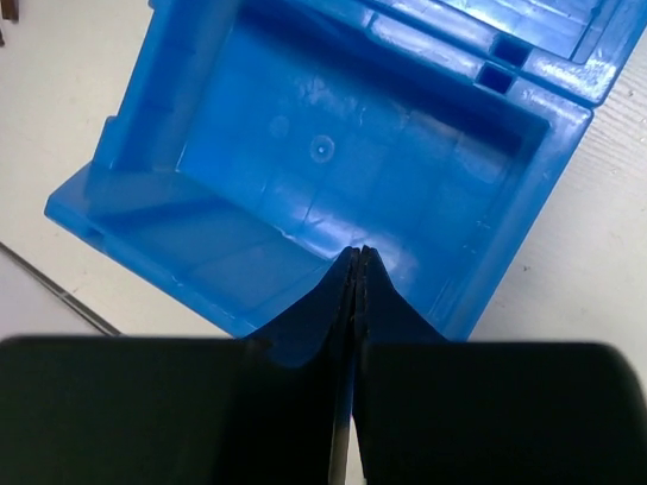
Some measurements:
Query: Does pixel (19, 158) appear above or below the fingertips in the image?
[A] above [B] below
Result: A
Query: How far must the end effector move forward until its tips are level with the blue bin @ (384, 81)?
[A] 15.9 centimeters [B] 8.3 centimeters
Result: A
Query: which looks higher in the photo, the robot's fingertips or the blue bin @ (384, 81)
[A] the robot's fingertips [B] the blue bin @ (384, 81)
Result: B
